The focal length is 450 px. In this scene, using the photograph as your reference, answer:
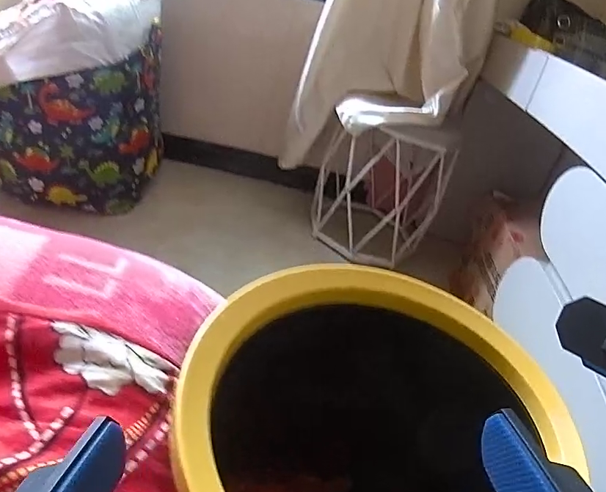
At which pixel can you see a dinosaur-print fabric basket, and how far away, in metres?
(79, 127), 0.981 metres

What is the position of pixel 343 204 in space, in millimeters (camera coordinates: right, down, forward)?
(132, -138, 1473)

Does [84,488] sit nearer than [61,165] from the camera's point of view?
Yes

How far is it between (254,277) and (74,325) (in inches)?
35.49

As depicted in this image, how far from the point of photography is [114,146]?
1.069 metres

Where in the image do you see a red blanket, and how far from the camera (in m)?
[20,391], 0.206 m

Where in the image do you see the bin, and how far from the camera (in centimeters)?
(204, 421), 20.4 centimeters

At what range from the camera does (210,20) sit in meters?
1.235

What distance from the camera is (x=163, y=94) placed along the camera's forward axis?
4.458 feet

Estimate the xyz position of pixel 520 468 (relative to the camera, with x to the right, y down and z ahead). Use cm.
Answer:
(5.1, 5.0, 8.7)

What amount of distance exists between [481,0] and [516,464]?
1.220 metres

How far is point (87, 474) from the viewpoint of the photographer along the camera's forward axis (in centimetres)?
8.3

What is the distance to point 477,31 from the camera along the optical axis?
3.426ft

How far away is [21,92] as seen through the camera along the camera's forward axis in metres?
0.886

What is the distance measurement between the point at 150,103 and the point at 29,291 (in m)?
1.007

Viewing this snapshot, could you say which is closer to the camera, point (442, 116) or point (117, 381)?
point (117, 381)

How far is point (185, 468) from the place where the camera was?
0.175 m

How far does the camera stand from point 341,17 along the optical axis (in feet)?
3.529

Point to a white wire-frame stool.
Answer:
[373, 193]

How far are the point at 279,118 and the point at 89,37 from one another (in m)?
0.682
